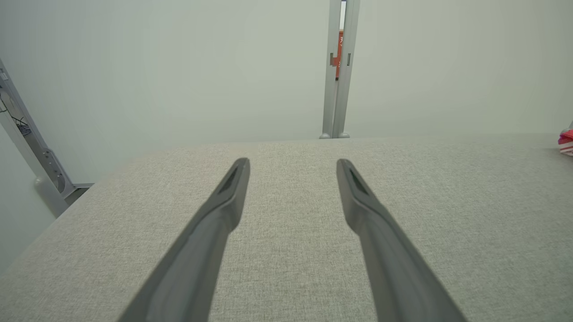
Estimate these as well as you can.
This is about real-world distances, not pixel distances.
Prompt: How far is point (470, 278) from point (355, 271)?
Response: 10.5 centimeters

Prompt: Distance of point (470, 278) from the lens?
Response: 19.3 centimeters

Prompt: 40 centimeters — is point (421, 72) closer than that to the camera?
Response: no

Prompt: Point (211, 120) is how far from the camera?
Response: 73.7 centimeters

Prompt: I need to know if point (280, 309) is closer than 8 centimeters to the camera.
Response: no

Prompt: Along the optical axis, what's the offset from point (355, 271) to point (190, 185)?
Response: 12.1 centimeters

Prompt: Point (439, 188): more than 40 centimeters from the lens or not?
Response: no

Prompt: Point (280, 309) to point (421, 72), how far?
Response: 77.5 centimeters

